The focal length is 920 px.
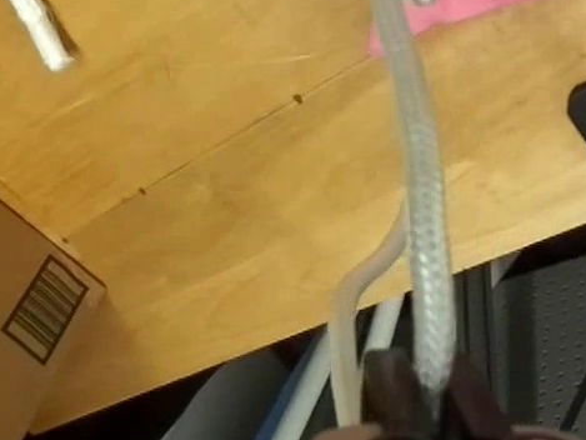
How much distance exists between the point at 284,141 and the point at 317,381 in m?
0.658

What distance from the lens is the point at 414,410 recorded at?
0.144m

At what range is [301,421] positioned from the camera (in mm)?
1132

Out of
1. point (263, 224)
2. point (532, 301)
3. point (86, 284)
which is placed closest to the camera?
point (263, 224)

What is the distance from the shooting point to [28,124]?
58.4 cm

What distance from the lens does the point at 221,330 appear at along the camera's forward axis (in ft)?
2.191

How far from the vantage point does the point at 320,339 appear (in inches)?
46.07

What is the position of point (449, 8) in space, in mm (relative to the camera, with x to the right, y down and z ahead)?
(73, -99, 441)

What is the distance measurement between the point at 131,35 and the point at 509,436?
0.427m

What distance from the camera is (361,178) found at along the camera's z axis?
0.542 meters

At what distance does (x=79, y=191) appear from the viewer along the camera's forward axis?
2.003 feet

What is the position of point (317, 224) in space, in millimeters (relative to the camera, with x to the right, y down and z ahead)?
(15, 3, 576)

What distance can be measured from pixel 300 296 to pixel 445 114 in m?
0.180

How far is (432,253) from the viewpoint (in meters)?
0.165

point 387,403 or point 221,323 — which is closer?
point 387,403

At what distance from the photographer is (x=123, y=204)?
60.9 cm

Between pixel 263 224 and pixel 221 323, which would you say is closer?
pixel 263 224

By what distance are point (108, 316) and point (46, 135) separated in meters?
0.166

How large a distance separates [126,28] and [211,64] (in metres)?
0.052

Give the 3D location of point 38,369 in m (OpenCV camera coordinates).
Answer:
(-0.169, 0.099, 0.596)

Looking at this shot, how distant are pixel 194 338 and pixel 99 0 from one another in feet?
0.891

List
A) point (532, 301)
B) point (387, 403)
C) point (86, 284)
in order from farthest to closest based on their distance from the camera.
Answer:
point (532, 301)
point (86, 284)
point (387, 403)

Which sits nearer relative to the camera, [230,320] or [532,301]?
[230,320]
